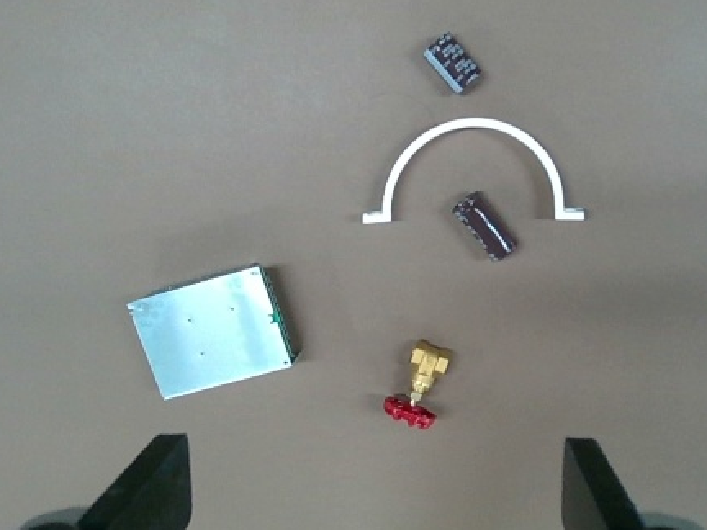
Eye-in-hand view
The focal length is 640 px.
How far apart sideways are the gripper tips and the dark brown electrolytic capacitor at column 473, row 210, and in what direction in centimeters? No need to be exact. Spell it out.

Right six centimetres.

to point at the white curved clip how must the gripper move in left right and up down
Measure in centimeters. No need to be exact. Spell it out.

Right six centimetres, up twelve centimetres.

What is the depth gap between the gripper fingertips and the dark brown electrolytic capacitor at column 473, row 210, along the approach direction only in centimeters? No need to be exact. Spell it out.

Forty-one centimetres.

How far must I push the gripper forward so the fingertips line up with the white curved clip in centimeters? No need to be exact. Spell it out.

Forty centimetres.

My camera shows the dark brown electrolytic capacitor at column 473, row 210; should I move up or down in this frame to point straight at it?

Up.

